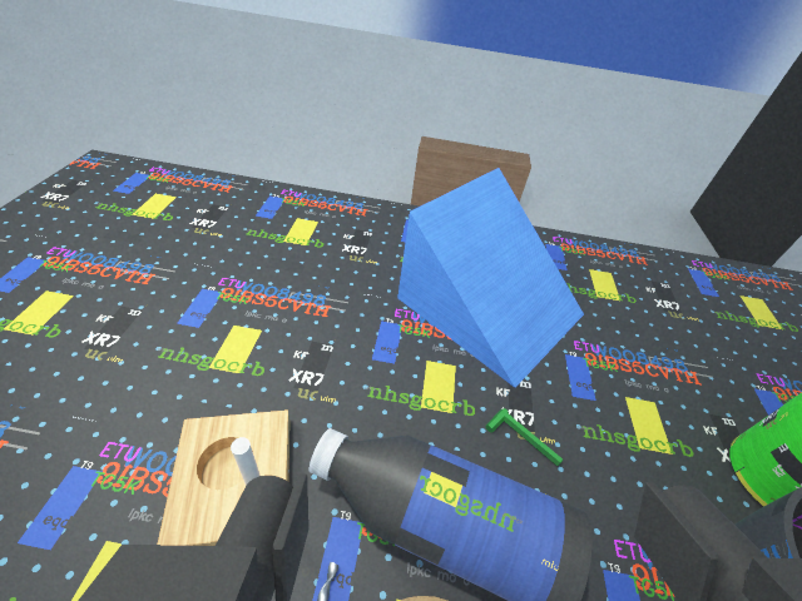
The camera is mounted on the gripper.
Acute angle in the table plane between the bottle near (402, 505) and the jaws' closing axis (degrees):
21
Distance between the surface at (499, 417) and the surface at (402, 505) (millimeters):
131
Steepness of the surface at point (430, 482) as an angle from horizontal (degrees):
5
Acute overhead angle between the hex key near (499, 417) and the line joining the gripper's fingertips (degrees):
45
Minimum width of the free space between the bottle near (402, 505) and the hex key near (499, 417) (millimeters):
49
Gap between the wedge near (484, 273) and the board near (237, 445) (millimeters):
162
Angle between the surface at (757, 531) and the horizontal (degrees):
88
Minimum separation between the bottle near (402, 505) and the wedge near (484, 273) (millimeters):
106
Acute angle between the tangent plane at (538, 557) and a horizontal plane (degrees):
28
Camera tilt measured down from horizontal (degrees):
45
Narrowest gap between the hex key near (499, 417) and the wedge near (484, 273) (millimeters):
30
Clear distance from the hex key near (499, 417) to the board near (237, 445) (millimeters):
153
